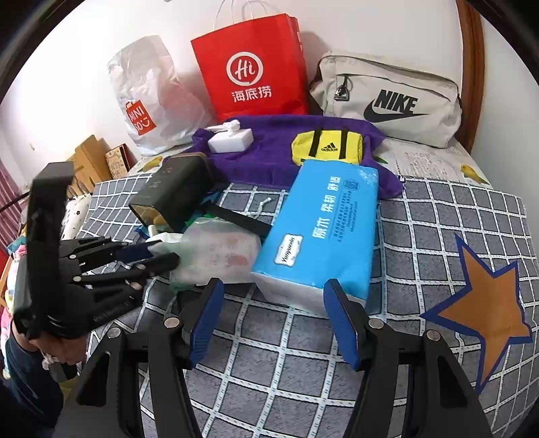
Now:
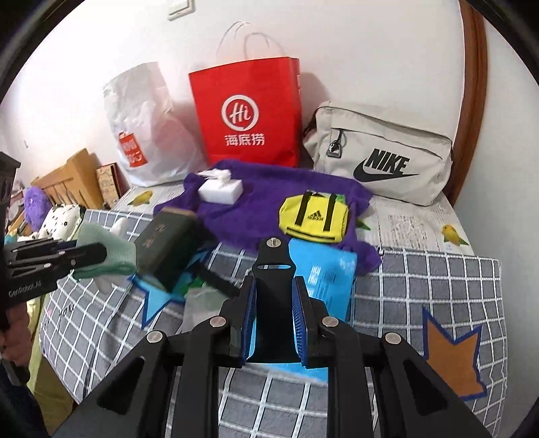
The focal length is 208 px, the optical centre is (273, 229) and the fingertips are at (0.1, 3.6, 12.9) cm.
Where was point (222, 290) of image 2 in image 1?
[234, 222]
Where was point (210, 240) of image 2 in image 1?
[220, 182]
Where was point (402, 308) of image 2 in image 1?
[434, 233]
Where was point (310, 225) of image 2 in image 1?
[325, 156]
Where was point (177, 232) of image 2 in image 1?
[185, 171]
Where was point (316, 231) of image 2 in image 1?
[331, 159]
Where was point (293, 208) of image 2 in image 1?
[306, 142]
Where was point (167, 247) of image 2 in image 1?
[174, 185]
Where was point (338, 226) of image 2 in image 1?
[354, 153]
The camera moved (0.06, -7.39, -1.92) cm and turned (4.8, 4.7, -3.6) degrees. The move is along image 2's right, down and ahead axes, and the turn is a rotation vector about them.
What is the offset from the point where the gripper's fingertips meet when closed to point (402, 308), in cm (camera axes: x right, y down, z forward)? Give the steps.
Same point in image 1: (434, 233)
Lens distortion: too large to triangulate
Depth by eye ≈ 22.9 cm
Right of the camera ≈ 17.5 cm
Down from the camera ≈ 10.8 cm
From the fingertips = (right, down, depth) − fingertips = (17.5, 10.8, 22.9) − (0.1, 3.6, 12.9) = (17.4, 7.2, 10.0) cm
Between the fingers? no
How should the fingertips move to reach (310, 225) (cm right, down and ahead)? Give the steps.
Same point in image 1: (325, 156)
Lens distortion: too large to triangulate
Depth by eye ≈ 32.2 cm
Right of the camera = (x − centre x) × depth / focal length = (310 − 273) × 32.2 / 208 = 5.7 cm
Down from the camera = (y − centre y) × depth / focal length = (225 − 229) × 32.2 / 208 = -0.6 cm
From the fingertips = (right, down, depth) − fingertips = (5.7, -0.6, 32.2) − (0.1, 3.6, 12.9) = (5.6, -4.2, 19.3) cm
Between the fingers? no
